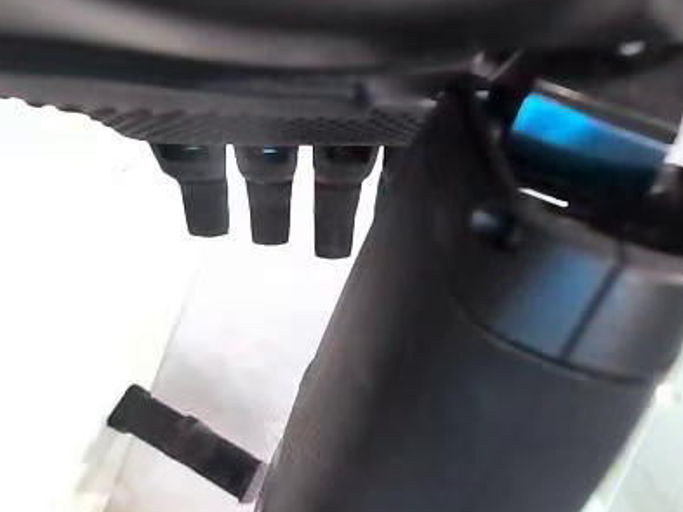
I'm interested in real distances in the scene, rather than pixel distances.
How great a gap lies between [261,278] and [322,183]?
467 mm

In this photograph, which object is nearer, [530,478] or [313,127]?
[530,478]

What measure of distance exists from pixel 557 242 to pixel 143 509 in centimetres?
72.9

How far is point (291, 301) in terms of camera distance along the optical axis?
59.2cm

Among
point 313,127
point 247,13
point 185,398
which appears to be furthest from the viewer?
point 185,398

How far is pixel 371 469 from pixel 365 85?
0.05 metres

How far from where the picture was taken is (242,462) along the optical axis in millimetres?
500

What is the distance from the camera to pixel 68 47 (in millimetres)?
55

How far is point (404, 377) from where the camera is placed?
0.201 feet

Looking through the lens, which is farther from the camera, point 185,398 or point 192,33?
point 185,398

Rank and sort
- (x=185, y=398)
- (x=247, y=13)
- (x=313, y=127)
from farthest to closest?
(x=185, y=398), (x=313, y=127), (x=247, y=13)

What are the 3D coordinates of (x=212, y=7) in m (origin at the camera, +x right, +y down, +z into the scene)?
(-0.012, -0.024, 0.049)

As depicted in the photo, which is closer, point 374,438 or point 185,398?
point 374,438

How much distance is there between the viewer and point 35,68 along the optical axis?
6.0 cm

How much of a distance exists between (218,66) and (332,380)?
0.04 metres

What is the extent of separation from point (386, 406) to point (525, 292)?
0.02 metres

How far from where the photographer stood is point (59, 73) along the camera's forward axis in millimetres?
61

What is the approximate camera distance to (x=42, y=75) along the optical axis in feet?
0.20

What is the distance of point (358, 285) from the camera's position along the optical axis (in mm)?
71

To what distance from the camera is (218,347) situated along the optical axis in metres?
0.61

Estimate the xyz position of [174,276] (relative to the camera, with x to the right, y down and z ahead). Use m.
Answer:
(-0.194, 0.025, 0.604)

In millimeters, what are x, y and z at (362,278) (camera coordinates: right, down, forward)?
(3, 3, 70)

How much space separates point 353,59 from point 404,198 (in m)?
0.02
